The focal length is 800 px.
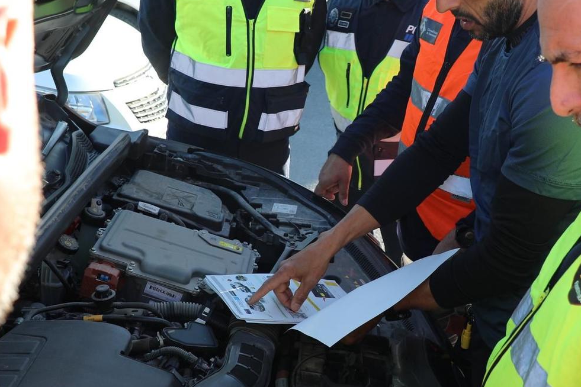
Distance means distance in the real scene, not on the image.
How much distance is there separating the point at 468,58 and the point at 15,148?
8.73ft

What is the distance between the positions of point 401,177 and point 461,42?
2.40 ft

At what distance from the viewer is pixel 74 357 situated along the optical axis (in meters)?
2.03

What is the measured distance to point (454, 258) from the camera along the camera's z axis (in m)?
2.33

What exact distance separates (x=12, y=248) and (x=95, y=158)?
2.46 metres

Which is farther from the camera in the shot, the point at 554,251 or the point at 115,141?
the point at 115,141

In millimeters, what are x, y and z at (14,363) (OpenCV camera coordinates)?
(-676, 418, 1994)

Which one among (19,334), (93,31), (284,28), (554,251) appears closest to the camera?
(554,251)

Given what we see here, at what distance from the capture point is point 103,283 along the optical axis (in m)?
2.51

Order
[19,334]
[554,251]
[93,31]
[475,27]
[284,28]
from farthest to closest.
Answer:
1. [284,28]
2. [93,31]
3. [475,27]
4. [19,334]
5. [554,251]

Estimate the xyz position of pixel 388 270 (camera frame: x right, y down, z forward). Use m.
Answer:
(0.34, 0.27, 2.74)

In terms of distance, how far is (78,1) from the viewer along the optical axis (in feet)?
9.39

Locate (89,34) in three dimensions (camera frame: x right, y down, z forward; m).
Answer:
(-0.76, -0.60, 3.13)

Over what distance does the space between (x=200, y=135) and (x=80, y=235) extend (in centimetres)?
140

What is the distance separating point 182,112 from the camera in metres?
4.09

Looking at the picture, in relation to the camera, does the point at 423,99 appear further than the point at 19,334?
Yes

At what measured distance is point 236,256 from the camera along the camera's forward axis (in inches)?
109

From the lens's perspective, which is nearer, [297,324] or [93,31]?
[297,324]

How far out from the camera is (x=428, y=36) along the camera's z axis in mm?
3353

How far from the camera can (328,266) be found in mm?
2718

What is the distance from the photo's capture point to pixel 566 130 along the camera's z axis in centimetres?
204

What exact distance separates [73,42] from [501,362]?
216 centimetres

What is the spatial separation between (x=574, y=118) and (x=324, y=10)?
8.88 ft
